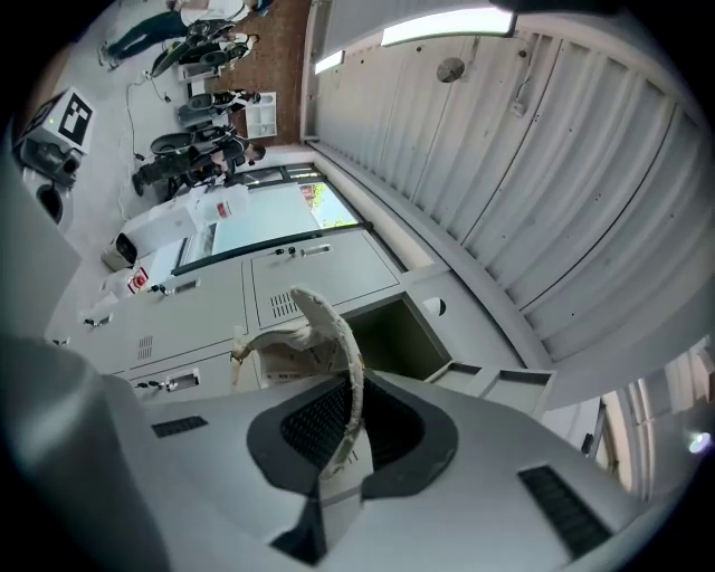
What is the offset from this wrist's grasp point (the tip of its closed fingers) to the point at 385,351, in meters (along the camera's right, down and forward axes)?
(0.122, 0.223, 0.587)

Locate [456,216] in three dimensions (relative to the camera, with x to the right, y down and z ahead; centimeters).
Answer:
(86.2, -62.9, 131.5)

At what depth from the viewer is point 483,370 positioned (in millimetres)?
296

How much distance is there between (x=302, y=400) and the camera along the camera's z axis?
6.9cm

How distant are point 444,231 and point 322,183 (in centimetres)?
245.2

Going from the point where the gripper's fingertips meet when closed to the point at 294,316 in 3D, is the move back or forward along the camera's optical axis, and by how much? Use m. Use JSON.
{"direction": "forward", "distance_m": 0.306}

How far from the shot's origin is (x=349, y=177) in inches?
87.75

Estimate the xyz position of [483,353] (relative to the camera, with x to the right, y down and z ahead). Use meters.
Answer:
(0.822, 0.442, 0.932)

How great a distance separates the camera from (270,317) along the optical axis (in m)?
0.399

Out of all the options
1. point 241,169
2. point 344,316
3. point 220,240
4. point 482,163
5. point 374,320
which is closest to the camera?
point 344,316

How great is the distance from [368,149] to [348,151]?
684mm

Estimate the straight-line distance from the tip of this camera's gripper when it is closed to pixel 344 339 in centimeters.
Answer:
2.1

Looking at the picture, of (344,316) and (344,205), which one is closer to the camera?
(344,316)

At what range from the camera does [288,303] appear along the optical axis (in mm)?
433

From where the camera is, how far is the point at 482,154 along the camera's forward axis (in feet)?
2.951

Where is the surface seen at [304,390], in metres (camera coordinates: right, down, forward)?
(-0.029, 0.054, 0.078)

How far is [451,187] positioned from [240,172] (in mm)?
3883

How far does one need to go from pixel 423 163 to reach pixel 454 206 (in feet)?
1.819

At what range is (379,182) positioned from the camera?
194.9 centimetres

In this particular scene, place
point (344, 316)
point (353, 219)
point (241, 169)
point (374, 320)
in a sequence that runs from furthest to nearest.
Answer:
point (241, 169) → point (353, 219) → point (374, 320) → point (344, 316)

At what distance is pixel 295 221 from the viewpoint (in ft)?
6.479

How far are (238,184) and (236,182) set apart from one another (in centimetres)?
215.5

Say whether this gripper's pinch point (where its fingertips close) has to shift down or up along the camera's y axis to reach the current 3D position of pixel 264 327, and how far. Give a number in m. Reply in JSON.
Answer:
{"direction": "down", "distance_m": 0.048}

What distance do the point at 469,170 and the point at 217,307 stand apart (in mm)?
1738

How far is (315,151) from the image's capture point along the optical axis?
309.7cm

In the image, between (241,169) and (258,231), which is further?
(241,169)

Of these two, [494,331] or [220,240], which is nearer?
[494,331]
